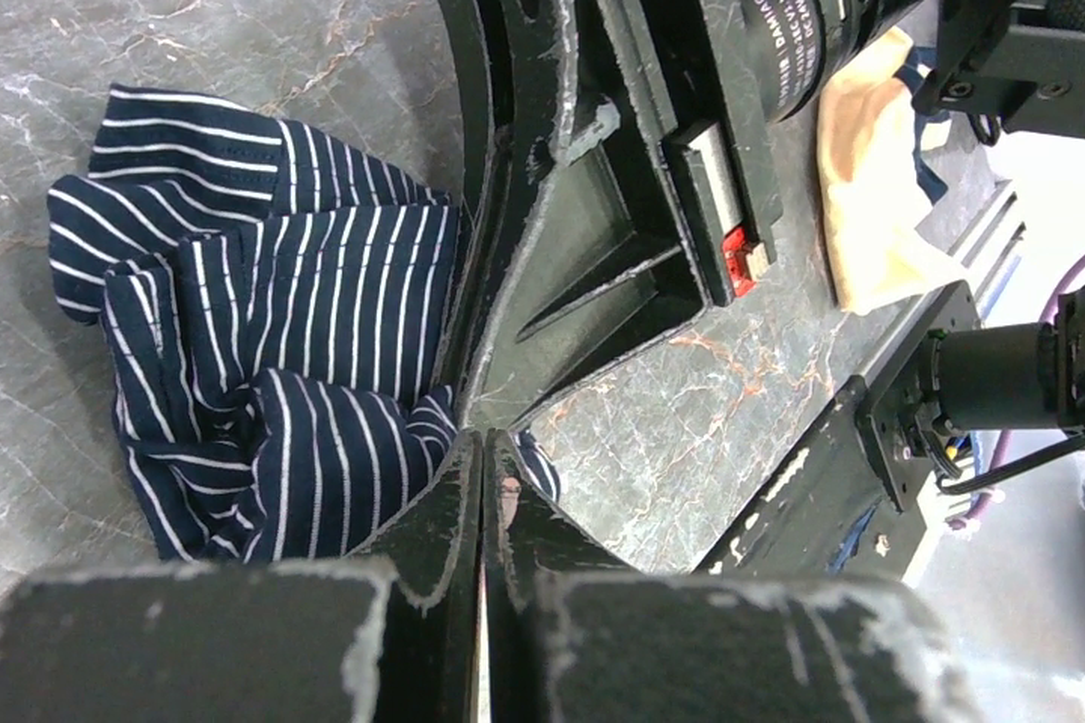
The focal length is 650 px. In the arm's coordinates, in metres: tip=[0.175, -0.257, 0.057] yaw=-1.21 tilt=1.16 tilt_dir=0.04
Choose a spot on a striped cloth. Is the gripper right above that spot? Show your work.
Striped cloth: pixel (253, 249)
Where the gripper would land: (386, 452)
Gap right in the picture ≈ -0.045 m
Gap up in the picture ≈ 0.048 m
Picture right, in the arm's axes = (cos(yaw), sin(yaw)) = (cos(-1.21), sin(-1.21)) = (0.353, -0.936)
Picture up, in the arm's axes = (-sin(yaw), cos(yaw)) = (0.936, 0.353)
Move = gap right · picture right + gap up · picture up = -0.045 · (0.353, -0.936) + 0.048 · (0.936, 0.353) = (0.029, 0.059) m
Target = tip + move = (0.175, -0.257) + (0.029, 0.059) = (0.204, -0.198) m
Distance to move = √(0.029² + 0.059²) = 0.066 m
Lined up (within 0.02 m)? 0.066 ≥ 0.02, so no
